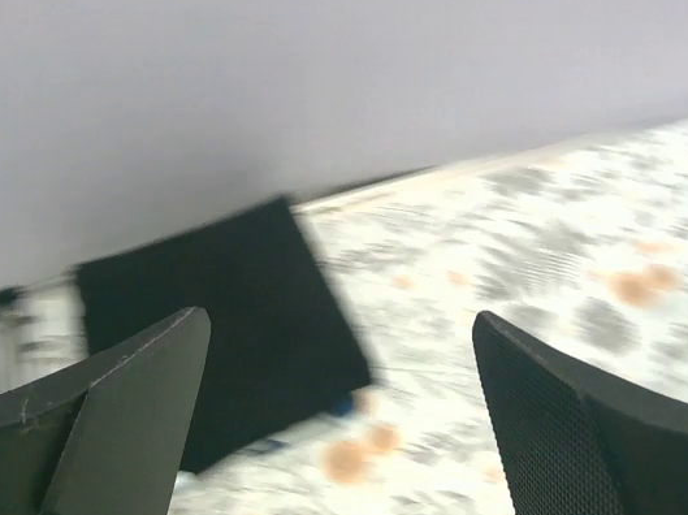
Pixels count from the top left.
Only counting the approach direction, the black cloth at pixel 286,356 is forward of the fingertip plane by 15.4 cm.
